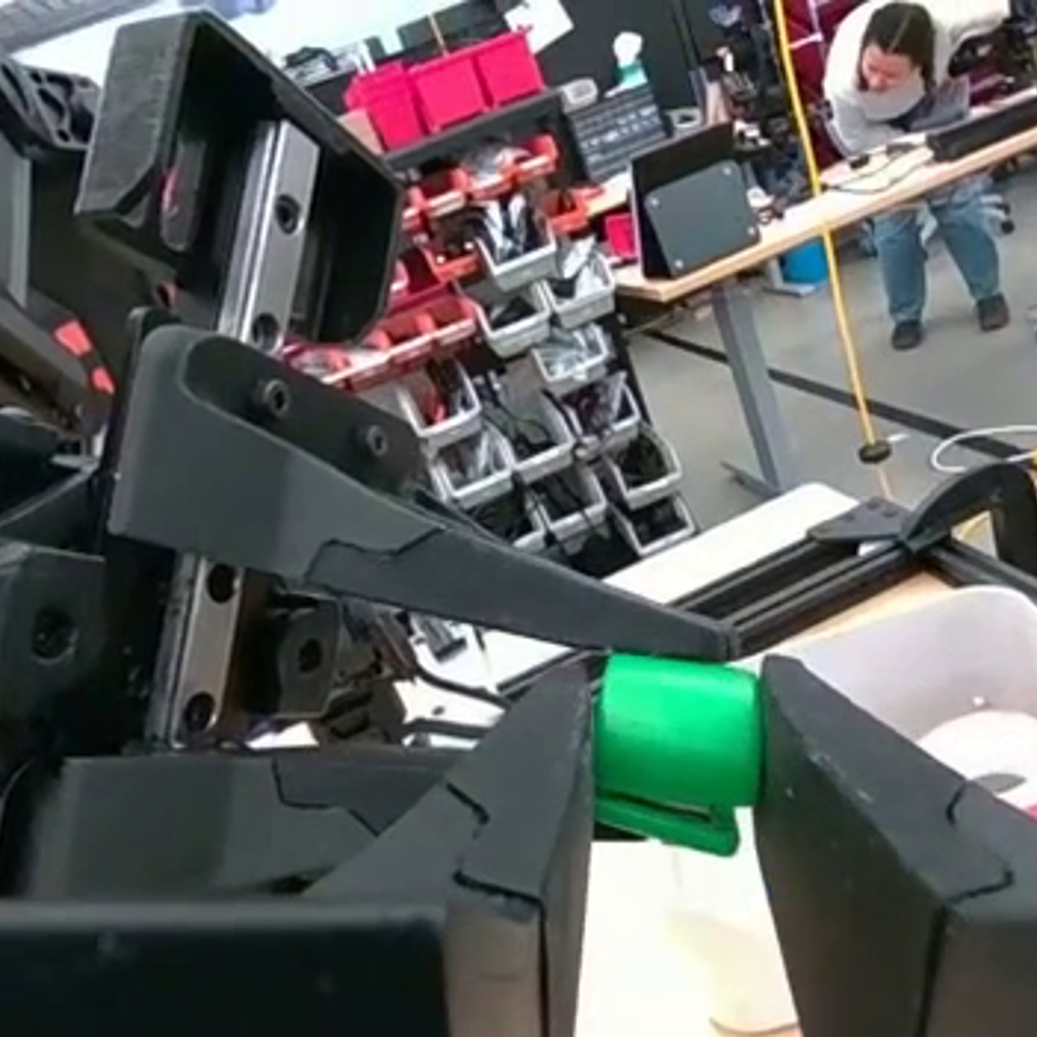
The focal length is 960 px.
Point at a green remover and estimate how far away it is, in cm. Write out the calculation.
Position in the image: (675, 713)
Endpoints: (667, 843), (687, 664)
Apparent size = sqrt((687 - 667)^2 + (843 - 664)^2) = 180 px
Actual size: about 2.0 cm
Distance = focal length * actual size / apparent size = 960 * 2.0 / 180 = 10.7 cm
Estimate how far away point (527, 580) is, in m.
0.121
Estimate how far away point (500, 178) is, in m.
2.035
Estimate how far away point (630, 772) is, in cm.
10.0
